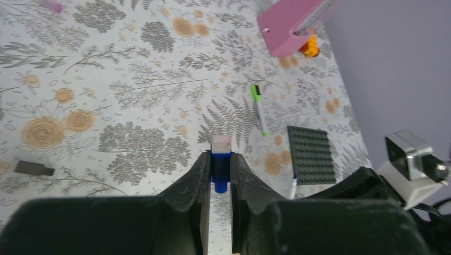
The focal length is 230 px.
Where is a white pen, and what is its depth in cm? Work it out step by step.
Pixel: (256, 90)
Opposite edges: (254, 84), (266, 135)
Size in pixels = sqrt((266 - 254)**2 + (135 - 84)**2) = 52 px
Physical size ~ 10.7 cm
Distance from the camera = focal length * physical size / size in pixels = 230 * 10.7 / 52 = 47.3 cm
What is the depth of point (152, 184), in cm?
32.3
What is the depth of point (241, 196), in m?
0.078
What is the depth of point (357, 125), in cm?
66.6
